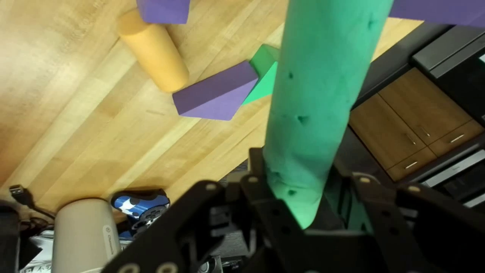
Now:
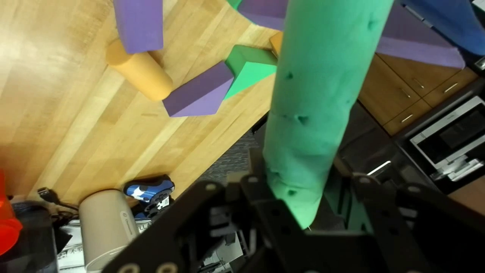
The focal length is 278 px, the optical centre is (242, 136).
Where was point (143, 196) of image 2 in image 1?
[133, 211]
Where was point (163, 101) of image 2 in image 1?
[173, 96]
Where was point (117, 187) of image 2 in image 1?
[104, 196]
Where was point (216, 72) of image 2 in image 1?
[238, 71]
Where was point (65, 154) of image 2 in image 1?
[50, 146]
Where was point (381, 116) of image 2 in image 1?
[385, 161]
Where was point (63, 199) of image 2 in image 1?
[38, 202]
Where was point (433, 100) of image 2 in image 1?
[438, 149]
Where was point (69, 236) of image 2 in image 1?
[39, 249]
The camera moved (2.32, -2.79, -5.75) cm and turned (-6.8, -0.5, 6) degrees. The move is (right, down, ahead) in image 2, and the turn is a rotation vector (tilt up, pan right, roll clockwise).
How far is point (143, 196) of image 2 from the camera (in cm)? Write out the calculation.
Same point in image 1: (133, 211)
Lens distortion: small
With the camera's turn undone = (133, 211) rotated by (6.8, 0.5, -6) degrees = (145, 187)
Shift in y = 187 - 196 = -9 px, too small to triangulate
Depth ≈ 53.8 cm
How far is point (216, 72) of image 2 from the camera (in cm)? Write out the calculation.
Same point in image 1: (238, 71)
Lens distortion: small
With the camera's turn undone = (238, 71) rotated by (6.8, 0.5, -6) degrees = (232, 36)
Shift in y = 36 - 72 = -36 px
Pixels from centre = 36 - 136 = -100 px
Depth = (focal length · move down - pixels from centre · move ahead) / shift = (278 · (-2.79) - (-100) · (-5.75)) / (-36) = (-775.62 - 575) / (-36) = -1350.62 / (-36) = 37.5 cm
